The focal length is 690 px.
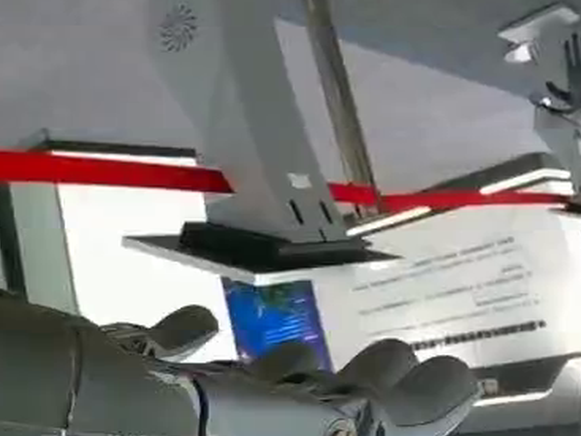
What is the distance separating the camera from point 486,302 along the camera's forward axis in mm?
7141

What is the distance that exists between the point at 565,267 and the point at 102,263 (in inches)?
197.60

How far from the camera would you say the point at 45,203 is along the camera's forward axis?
3257 mm

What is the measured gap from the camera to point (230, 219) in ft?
4.240

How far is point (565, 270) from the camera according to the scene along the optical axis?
265.05 inches

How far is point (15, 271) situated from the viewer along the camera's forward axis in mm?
3494

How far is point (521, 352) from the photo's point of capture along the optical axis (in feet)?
22.786

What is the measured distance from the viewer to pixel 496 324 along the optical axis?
23.243ft

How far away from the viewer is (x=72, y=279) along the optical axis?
3.111 metres

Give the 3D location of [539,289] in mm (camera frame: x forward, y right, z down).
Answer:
(6871, 2486, 706)

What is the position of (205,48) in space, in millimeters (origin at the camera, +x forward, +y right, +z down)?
(1306, -164, -327)

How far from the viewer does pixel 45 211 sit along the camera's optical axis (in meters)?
3.259

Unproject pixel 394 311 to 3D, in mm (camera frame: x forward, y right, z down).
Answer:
(7725, 1169, 1036)
